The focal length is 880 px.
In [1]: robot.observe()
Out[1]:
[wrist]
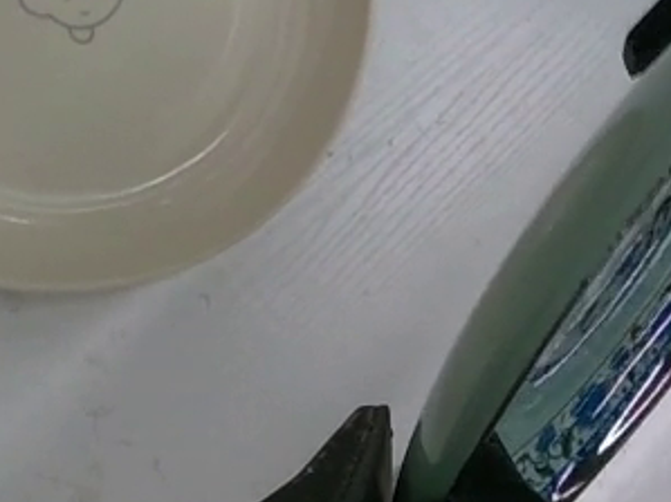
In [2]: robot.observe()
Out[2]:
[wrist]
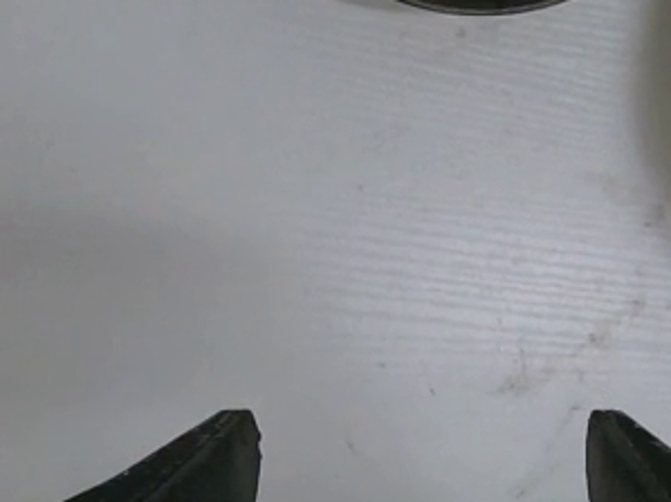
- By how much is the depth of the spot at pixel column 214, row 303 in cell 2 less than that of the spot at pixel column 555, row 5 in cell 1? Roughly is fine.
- 8cm
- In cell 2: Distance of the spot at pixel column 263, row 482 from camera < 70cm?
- Yep
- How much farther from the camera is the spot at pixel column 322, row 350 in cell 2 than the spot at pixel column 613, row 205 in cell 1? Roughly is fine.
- 20cm
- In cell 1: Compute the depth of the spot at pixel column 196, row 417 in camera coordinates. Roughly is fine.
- 34cm
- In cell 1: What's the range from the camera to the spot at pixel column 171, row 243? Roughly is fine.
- 30cm
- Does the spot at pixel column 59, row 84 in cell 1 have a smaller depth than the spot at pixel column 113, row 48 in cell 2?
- Nope
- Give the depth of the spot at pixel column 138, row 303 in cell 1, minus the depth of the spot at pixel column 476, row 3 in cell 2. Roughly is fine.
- 8cm
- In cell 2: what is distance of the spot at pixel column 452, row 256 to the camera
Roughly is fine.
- 29cm
